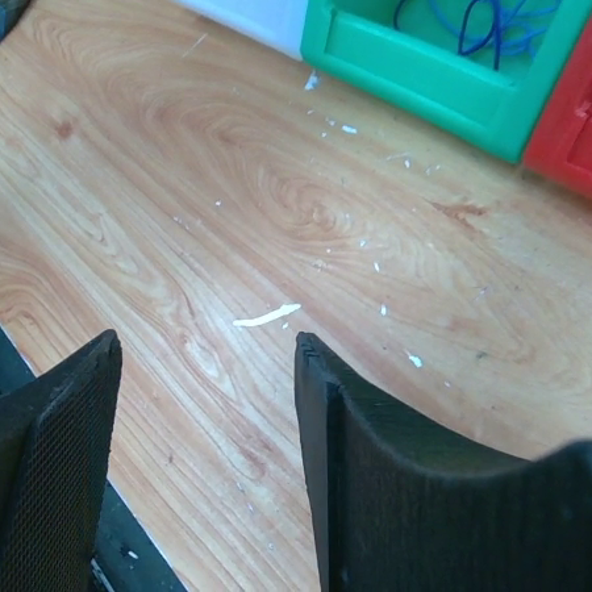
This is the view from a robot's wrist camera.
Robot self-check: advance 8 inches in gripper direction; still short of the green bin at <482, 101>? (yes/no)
No.
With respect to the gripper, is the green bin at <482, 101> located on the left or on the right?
right
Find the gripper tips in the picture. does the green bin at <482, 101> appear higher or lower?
Higher.
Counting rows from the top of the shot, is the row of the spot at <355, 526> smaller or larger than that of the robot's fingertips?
Larger.
